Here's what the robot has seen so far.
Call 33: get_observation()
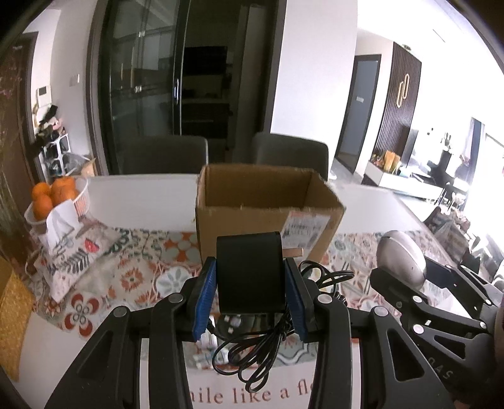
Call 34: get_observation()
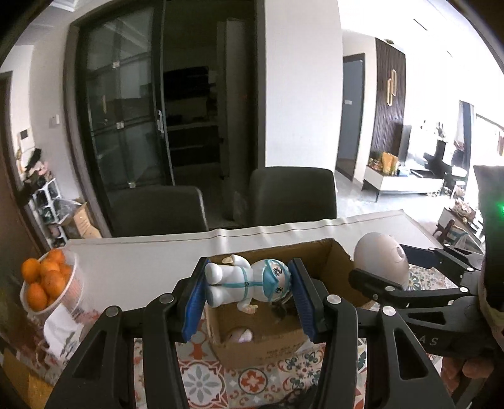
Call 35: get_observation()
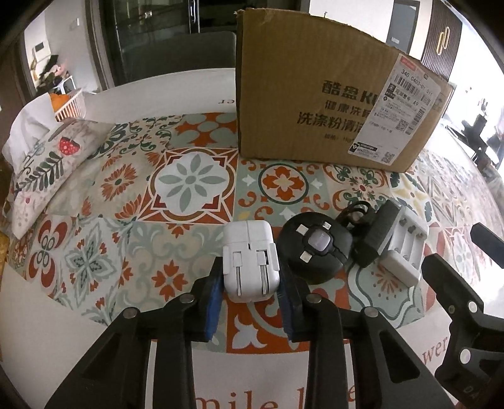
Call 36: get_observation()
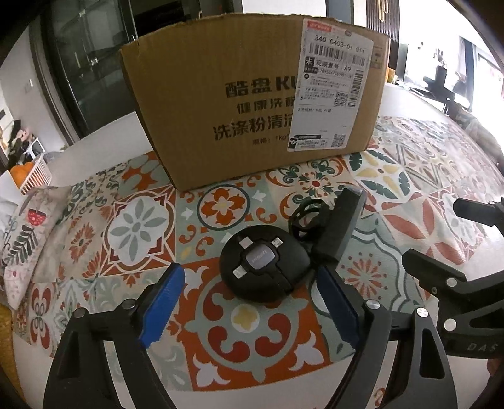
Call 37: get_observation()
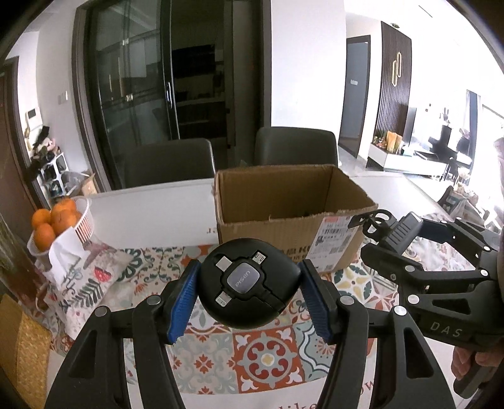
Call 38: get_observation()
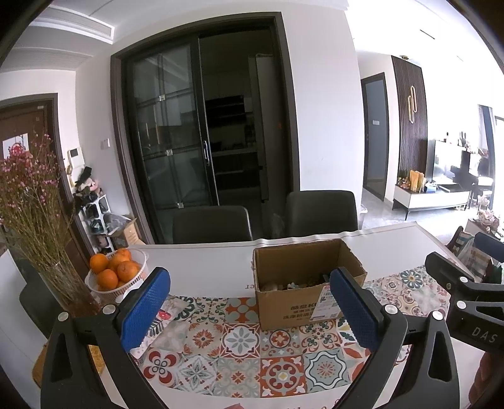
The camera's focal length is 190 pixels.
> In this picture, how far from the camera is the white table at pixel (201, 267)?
The white table at pixel (201, 267) is at a depth of 67.1 cm.
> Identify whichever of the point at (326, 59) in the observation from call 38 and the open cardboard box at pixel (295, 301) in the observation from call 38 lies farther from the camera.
For the point at (326, 59) in the observation from call 38 versus the open cardboard box at pixel (295, 301) in the observation from call 38, the deeper object is the point at (326, 59) in the observation from call 38.
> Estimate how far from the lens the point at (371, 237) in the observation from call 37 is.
The point at (371, 237) in the observation from call 37 is at a depth of 13.9 cm.
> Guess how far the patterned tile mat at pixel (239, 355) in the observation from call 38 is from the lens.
The patterned tile mat at pixel (239, 355) in the observation from call 38 has a depth from the camera of 35.7 cm.
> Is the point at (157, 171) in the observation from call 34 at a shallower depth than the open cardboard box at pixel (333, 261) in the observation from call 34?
no
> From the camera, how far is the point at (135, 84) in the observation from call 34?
The camera sees the point at (135, 84) in the observation from call 34 at a depth of 99.9 cm.
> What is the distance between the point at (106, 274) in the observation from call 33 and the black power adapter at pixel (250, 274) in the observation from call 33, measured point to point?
The estimated distance from the black power adapter at pixel (250, 274) in the observation from call 33 to the point at (106, 274) in the observation from call 33 is 36.3 cm.
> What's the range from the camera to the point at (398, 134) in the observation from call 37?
Relative to the camera, the point at (398, 134) in the observation from call 37 sits at a depth of 220.8 cm.
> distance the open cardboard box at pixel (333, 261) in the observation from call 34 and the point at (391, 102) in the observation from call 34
The distance separating the open cardboard box at pixel (333, 261) in the observation from call 34 and the point at (391, 102) in the observation from call 34 is roughly 283.0 cm.
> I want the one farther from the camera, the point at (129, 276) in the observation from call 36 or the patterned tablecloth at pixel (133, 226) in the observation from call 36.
As for the point at (129, 276) in the observation from call 36 and the patterned tablecloth at pixel (133, 226) in the observation from call 36, the farther away is the patterned tablecloth at pixel (133, 226) in the observation from call 36.
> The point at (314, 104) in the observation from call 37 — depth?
The point at (314, 104) in the observation from call 37 appears at a camera distance of 126.5 cm.
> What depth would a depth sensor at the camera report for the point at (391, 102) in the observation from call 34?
Relative to the camera, the point at (391, 102) in the observation from call 34 sits at a depth of 180.1 cm.
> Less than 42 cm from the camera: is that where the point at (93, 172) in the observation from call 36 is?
yes
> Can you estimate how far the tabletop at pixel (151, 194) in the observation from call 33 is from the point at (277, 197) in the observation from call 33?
The vector from the point at (277, 197) in the observation from call 33 to the tabletop at pixel (151, 194) in the observation from call 33 has a length of 38.8 cm.
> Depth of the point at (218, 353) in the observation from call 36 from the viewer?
The point at (218, 353) in the observation from call 36 appears at a camera distance of 10.4 cm.
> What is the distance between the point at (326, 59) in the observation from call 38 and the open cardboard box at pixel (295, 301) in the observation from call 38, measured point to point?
Measured point to point, the point at (326, 59) in the observation from call 38 and the open cardboard box at pixel (295, 301) in the observation from call 38 are 167.7 cm apart.
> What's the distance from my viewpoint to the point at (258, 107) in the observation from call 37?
Measured from the camera, the point at (258, 107) in the observation from call 37 is 137.9 cm away.
